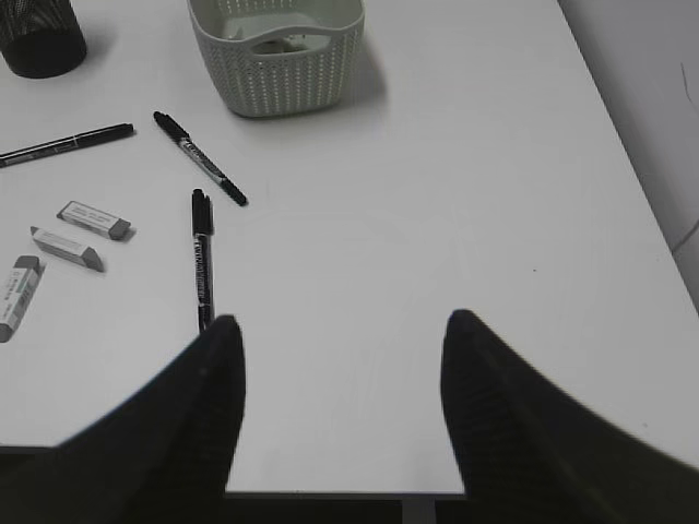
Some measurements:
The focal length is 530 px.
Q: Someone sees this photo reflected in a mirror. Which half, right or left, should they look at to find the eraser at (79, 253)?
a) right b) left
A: a
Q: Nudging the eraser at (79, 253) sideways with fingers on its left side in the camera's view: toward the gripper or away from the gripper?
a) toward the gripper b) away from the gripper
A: a
